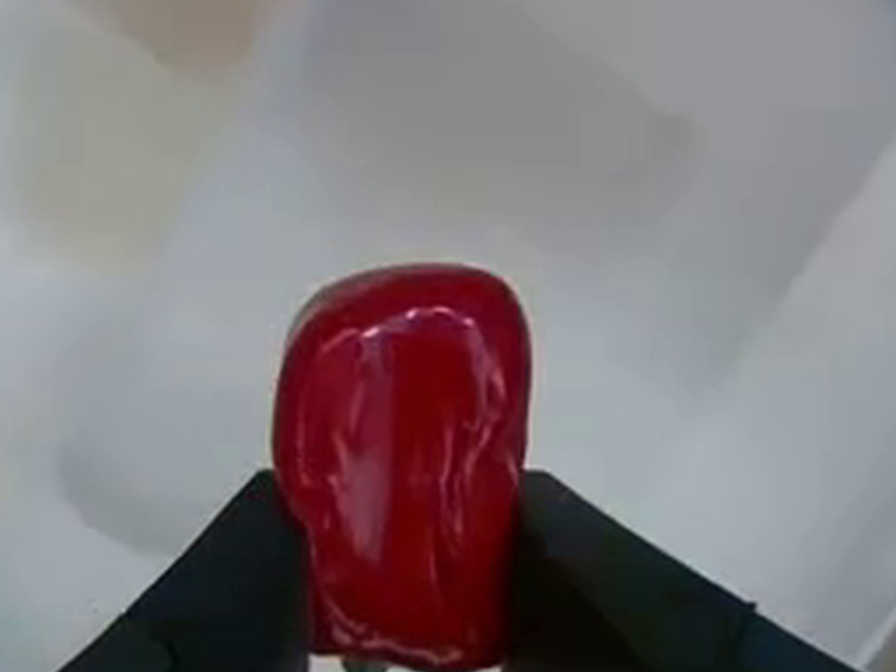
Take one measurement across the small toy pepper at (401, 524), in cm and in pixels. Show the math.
Physical size ≈ 1.9 cm
Opposite edges: (294, 519), (514, 531)
Apparent size = √((514 - 294)² + (531 - 519)²) = 220 px
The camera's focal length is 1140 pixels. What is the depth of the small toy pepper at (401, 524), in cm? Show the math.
Distance = focal length · physical size / apparent size = 1140 · 1.9 / 220 = 9.8 cm
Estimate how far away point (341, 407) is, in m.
0.096
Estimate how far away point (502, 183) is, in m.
0.214
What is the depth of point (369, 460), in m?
0.095
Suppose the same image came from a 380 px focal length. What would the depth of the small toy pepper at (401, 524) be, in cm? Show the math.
Distance = focal length · physical size / apparent size = 380 · 1.9 / 220 = 3.3 cm
